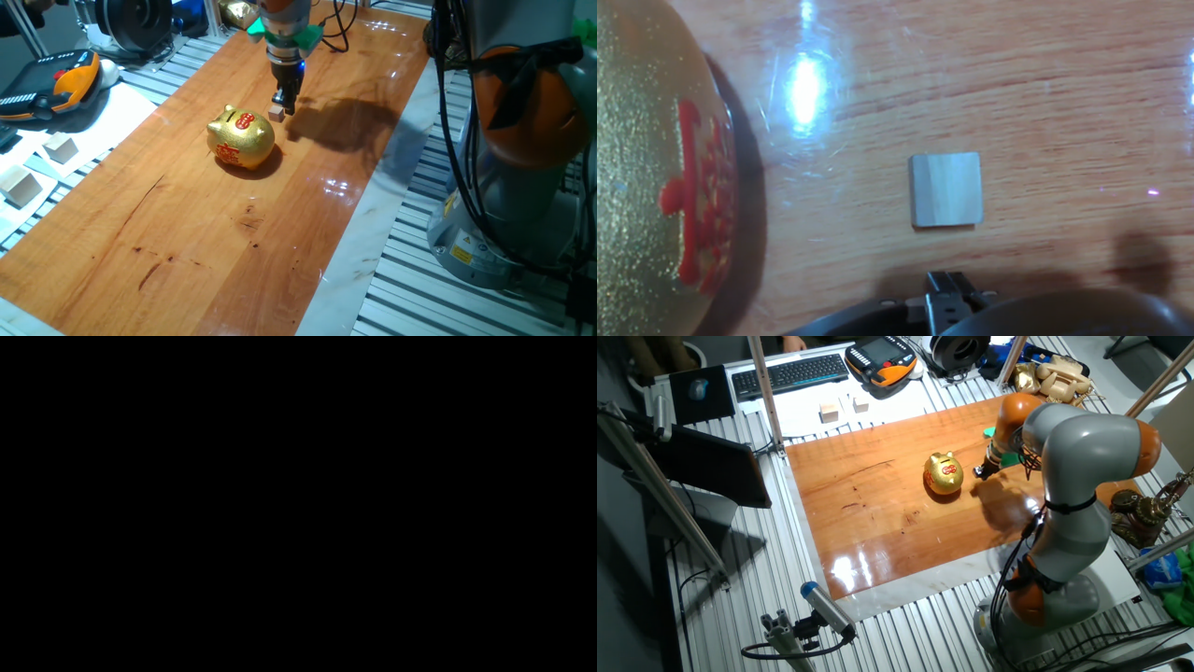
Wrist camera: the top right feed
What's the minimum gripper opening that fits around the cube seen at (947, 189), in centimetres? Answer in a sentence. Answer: The estimated width of the cube seen at (947, 189) is 2.9 centimetres.
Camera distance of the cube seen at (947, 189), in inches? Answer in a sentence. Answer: The cube seen at (947, 189) is at a depth of 8.6 inches.
